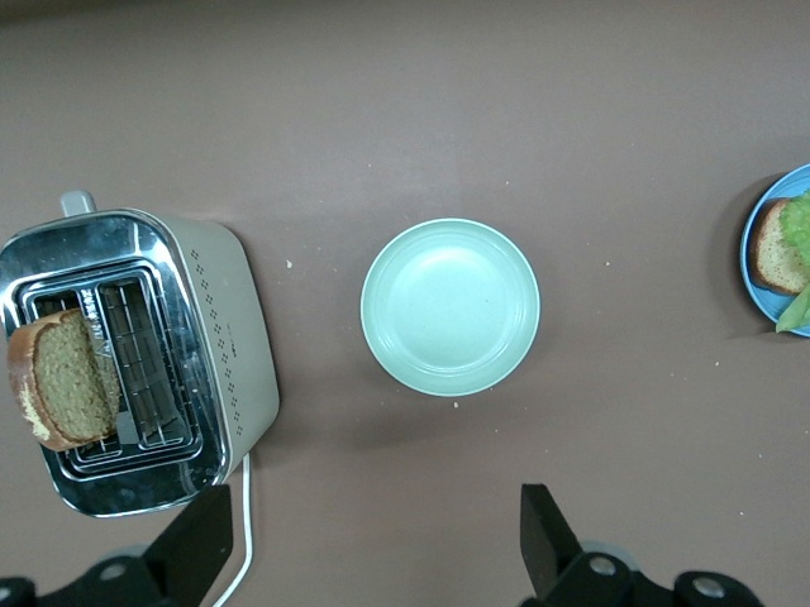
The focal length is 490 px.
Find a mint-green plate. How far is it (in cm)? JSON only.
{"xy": [451, 294], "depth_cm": 55.8}
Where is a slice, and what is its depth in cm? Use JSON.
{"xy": [68, 404], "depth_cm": 36.7}
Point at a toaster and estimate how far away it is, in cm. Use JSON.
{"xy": [161, 285], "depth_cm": 38.0}
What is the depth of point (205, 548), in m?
0.131
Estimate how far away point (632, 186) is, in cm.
55.2
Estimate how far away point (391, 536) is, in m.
0.596
